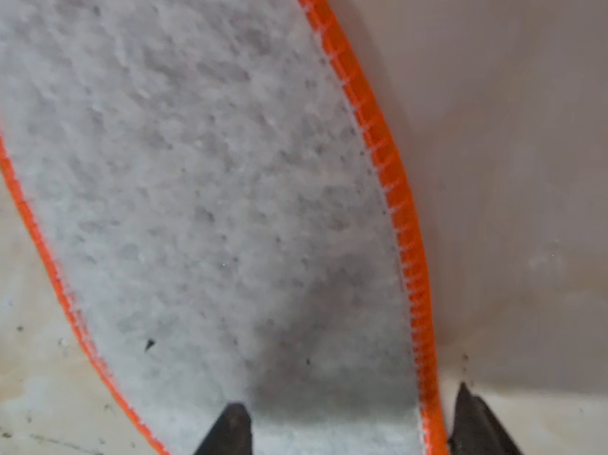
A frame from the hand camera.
(1) Tell me the distance from the camera to pixel 113,69. [cm] Just the number.
Solution: 9.0
(2) Tell me if pixel 459,283 is nearer to the camera than 20cm. (yes/no)
Solution: Yes.
(3) From the camera's point of view, which is nearer: pixel 20,246 or pixel 382,175?
Solution: pixel 382,175
(4) Depth estimate for pixel 157,222, please. [cm] Just the number.
Solution: 10.3
(5) Where along the depth axis is pixel 183,368, counting from the camera? [cm] Just the number.
Solution: 11.8
(6) What's the depth to pixel 54,87? [cm] Just the number.
Solution: 9.3
